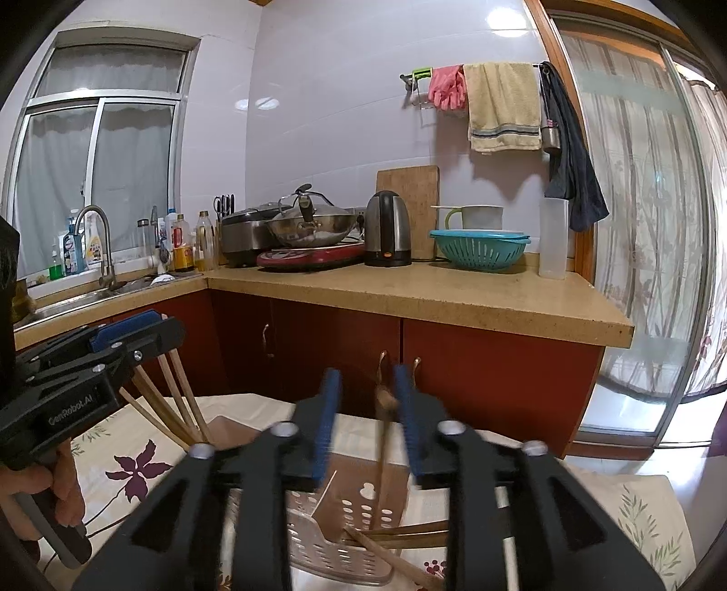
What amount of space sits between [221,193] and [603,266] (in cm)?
193.5

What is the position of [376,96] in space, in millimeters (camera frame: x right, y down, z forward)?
(43, -891, 935)

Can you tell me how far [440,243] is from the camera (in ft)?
2.49

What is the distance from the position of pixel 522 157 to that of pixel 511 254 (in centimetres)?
40.4

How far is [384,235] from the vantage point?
2.569 feet

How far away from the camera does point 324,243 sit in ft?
2.79

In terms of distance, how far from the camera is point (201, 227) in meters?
1.01

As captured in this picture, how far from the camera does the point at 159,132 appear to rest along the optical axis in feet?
3.50

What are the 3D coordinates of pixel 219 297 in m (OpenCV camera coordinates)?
(-0.489, -0.032, 0.838)

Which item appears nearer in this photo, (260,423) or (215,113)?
(260,423)

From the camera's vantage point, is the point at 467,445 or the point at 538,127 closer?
the point at 467,445

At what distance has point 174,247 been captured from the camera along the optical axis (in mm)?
1043

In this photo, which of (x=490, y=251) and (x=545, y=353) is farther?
(x=490, y=251)

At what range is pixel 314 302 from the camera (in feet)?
1.91

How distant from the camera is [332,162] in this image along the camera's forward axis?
1130mm

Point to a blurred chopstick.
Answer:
(385, 437)

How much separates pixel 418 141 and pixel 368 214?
1.336ft

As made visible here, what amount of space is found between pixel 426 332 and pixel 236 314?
0.61 m

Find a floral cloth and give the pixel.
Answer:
[136,459]
